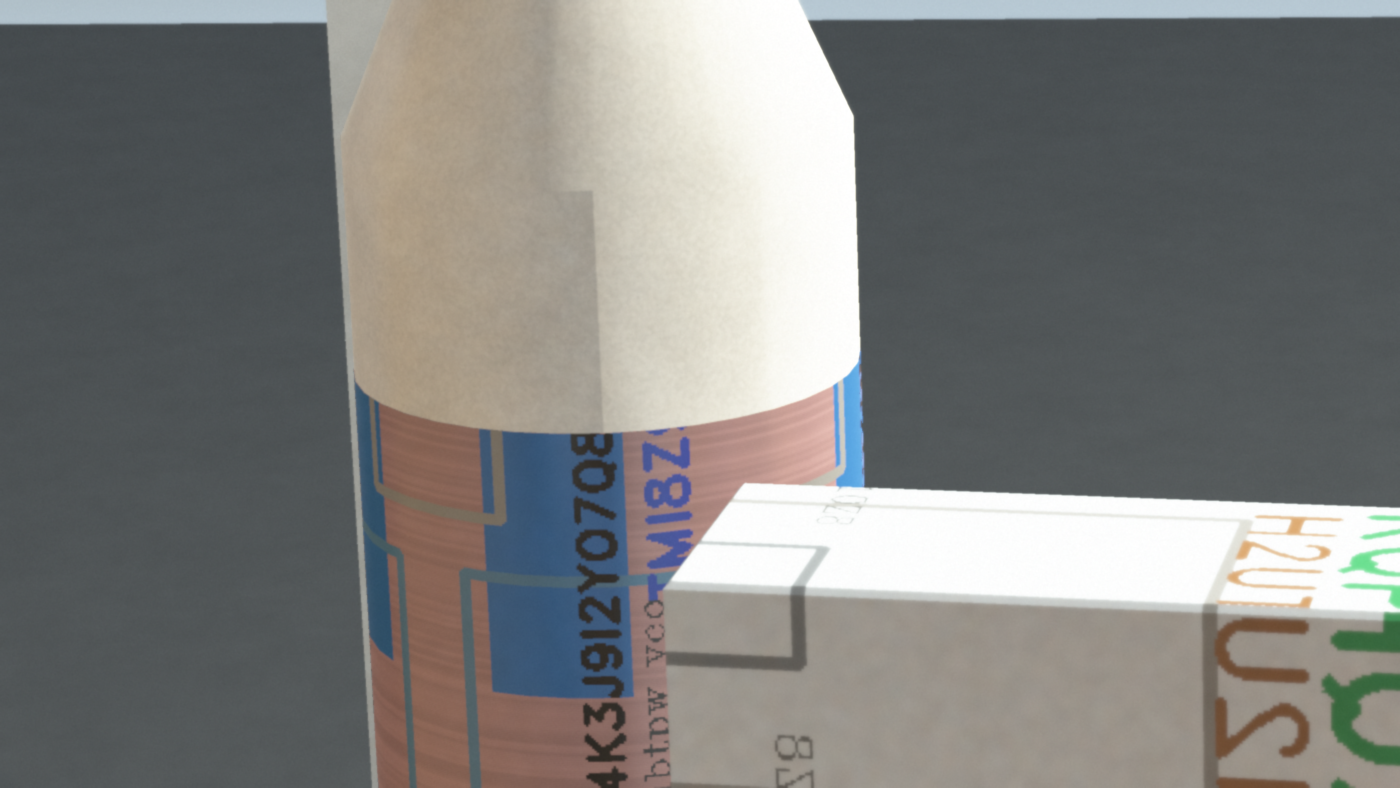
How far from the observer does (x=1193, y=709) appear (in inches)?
22.04

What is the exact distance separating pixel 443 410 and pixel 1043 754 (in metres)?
0.198

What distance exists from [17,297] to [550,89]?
3567mm

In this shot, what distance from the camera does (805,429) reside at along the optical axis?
2.465 feet

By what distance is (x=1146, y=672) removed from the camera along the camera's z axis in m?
0.560

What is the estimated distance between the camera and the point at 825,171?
2.451 ft

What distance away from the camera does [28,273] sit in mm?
4327

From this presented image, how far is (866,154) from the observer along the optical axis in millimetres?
4614

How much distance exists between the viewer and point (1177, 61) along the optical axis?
4.920m

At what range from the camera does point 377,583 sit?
0.769 m

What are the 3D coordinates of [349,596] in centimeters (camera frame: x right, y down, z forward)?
(-23.7, 13.7, 348.4)

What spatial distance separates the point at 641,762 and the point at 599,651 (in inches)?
0.72

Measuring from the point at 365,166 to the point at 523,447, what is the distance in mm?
47

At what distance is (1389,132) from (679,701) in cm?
410.2

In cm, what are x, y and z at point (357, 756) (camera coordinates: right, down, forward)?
(-21.2, 22.4, 318.7)

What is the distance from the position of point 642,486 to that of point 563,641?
2.6 centimetres

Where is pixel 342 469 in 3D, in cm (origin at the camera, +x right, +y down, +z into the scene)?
(-26.1, 5.5, 376.2)

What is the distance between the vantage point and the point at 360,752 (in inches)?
125.74
